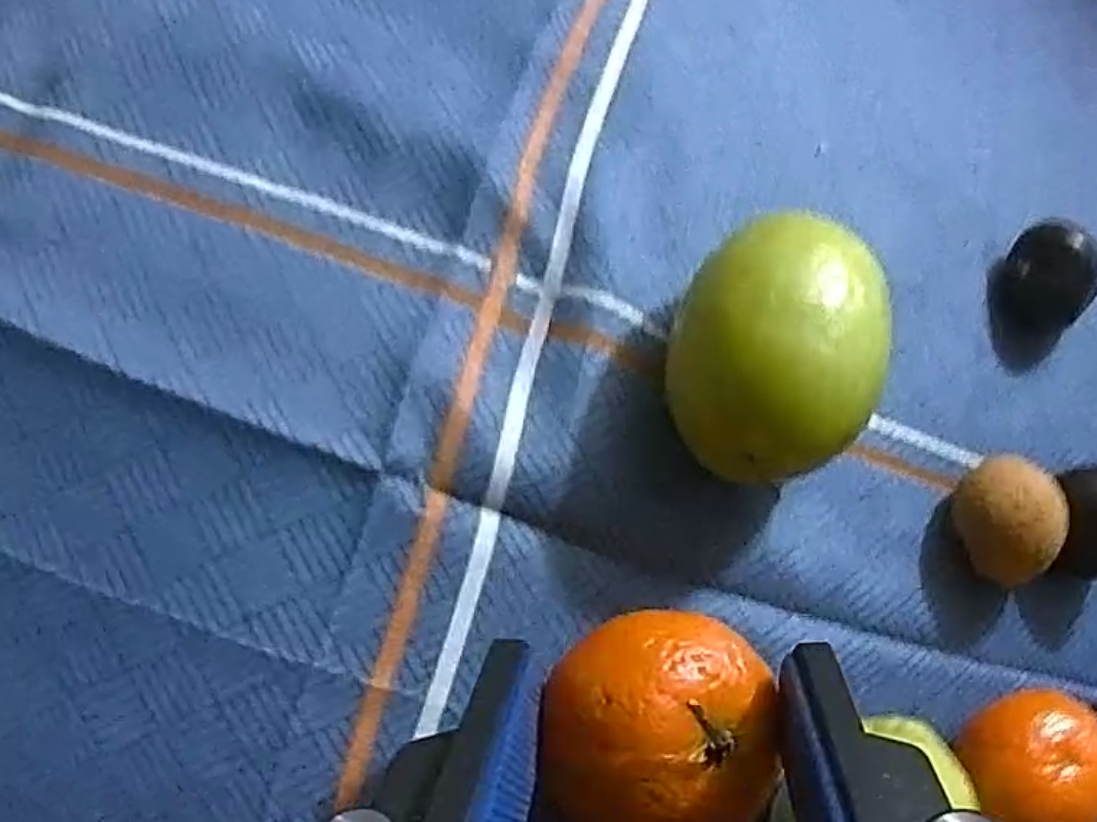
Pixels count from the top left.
Is the green apple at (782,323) narrow enough to fit in a gripper that opens to 0.09 meters? (yes/no)
=> yes
vertically in the picture, does the green apple go down or up to reach the orange at (662,708)?
=> down
